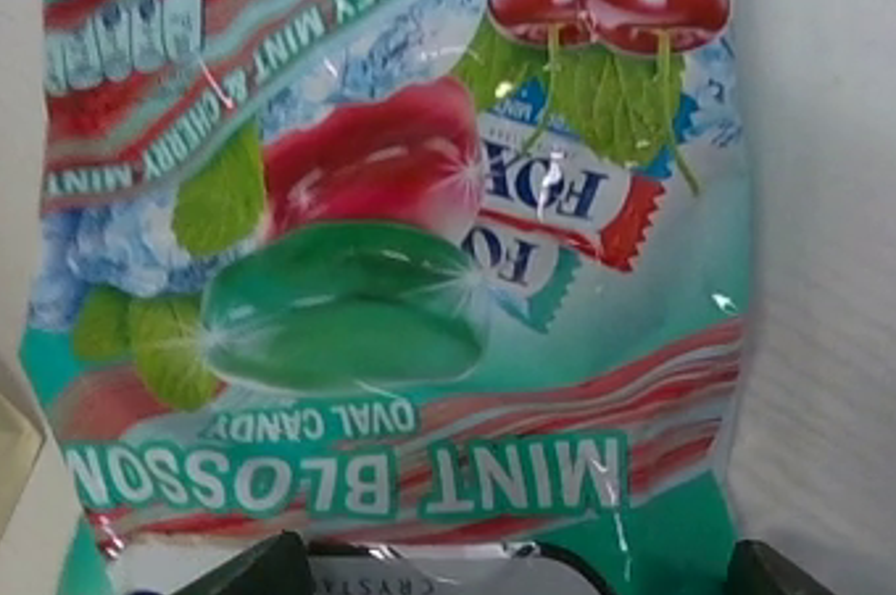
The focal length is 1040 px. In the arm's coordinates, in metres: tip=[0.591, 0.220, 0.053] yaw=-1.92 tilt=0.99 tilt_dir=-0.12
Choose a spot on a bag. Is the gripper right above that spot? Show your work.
Bag: at (391, 283)
Spot straight below the gripper: (515, 564)
Gap right in the image ~ -0.020 m
Gap up in the image ~ 0.042 m
Image right, in the arm's axes = (cos(yaw), sin(yaw)) = (cos(-1.92), sin(-1.92)) = (-0.342, -0.940)
Image up, in the arm's axes = (-sin(yaw), cos(yaw)) = (0.940, -0.342)
Move = gap right * image right + gap up * image up = -0.020 * (-0.342, -0.940) + 0.042 * (0.940, -0.342) = (0.046, 0.004) m
New position = tip + move = (0.591, 0.220) + (0.046, 0.004) = (0.637, 0.224) m
Distance to move = sqrt(0.046**2 + 0.004**2) = 0.046 m
Lined up (within 0.02 m)? 0.046 >= 0.02, so no
